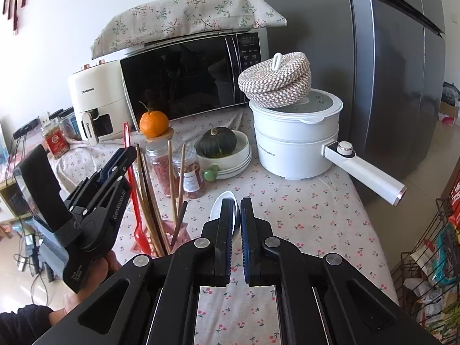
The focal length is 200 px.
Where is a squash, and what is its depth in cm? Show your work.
Position in the image: (217, 143)
Endpoints: (197, 142), (236, 142)
Size in pixels = 236 − 197 = 39 px
True size ≈ 10.8 cm
Depth = focal length × true size ÷ size in pixels = 200 × 10.8 ÷ 39 = 55.4 cm
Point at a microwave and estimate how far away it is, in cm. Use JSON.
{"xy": [185, 76], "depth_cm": 57.6}
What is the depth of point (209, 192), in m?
0.500
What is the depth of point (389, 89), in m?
0.430
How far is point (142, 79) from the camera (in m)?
0.534
